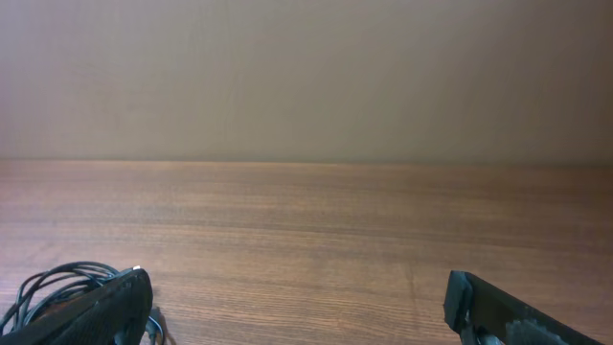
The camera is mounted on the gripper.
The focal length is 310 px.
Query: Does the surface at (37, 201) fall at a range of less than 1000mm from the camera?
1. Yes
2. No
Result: 1
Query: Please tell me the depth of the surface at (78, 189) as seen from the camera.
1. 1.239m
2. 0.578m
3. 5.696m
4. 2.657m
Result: 2
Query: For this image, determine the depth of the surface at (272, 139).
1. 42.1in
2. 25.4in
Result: 2
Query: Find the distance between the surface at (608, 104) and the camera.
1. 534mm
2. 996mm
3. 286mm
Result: 1
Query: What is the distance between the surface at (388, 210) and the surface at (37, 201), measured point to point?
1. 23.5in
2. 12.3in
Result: 1
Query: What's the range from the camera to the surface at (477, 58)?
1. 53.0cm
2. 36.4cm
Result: 1
